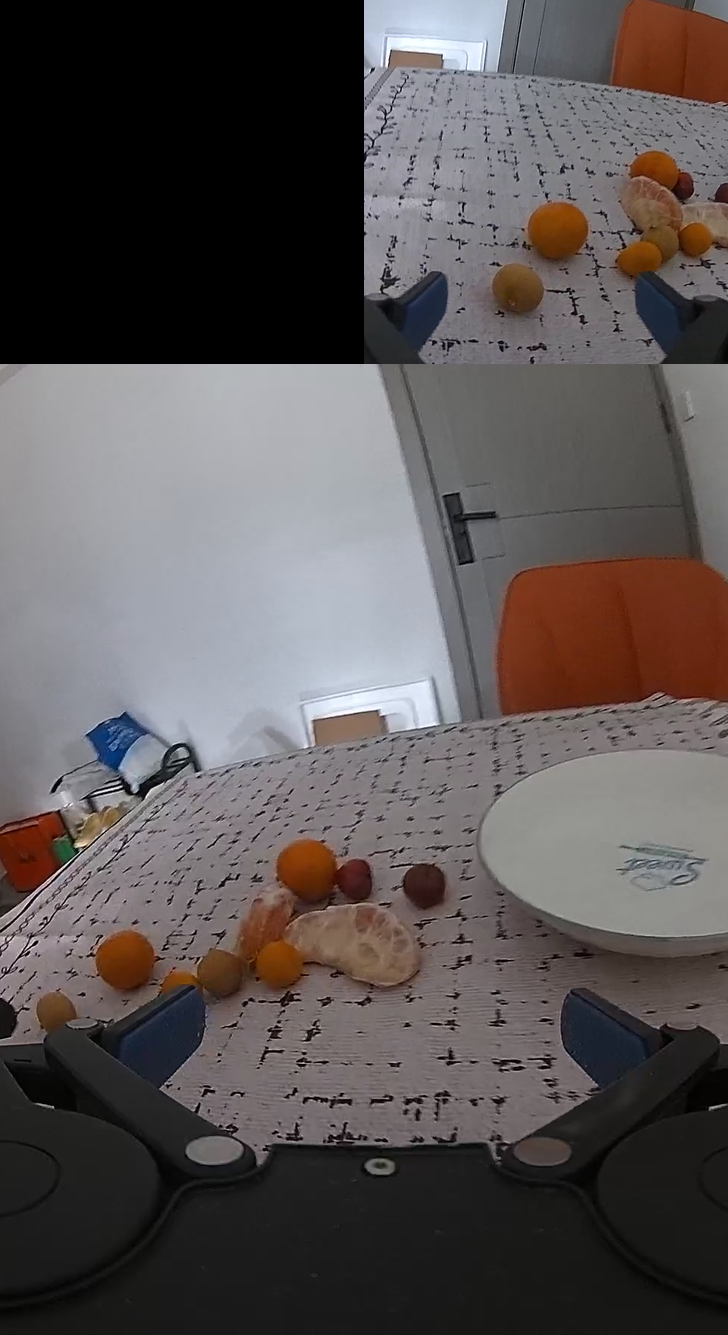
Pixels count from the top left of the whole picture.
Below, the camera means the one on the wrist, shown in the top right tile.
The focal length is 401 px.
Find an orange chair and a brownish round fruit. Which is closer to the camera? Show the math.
Orange chair: at (686, 55), depth ≈ 92.9 cm
Brownish round fruit: at (517, 287), depth ≈ 20.7 cm
Depths: 20.7 < 92.9
Closer to the camera: brownish round fruit
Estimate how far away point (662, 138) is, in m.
0.47
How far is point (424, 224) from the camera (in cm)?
26.3
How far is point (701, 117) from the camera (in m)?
0.57
